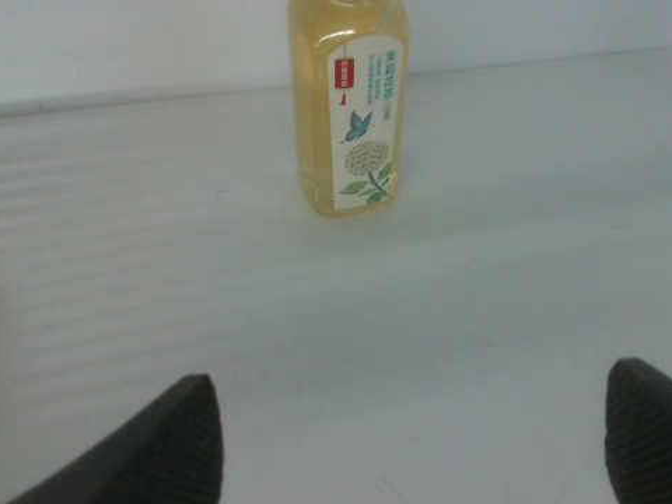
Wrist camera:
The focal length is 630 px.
What's the distance between the gripper's fingertips and the bottle located at (349, 34)?
a) 45 centimetres b) 25 centimetres
b) 25 centimetres
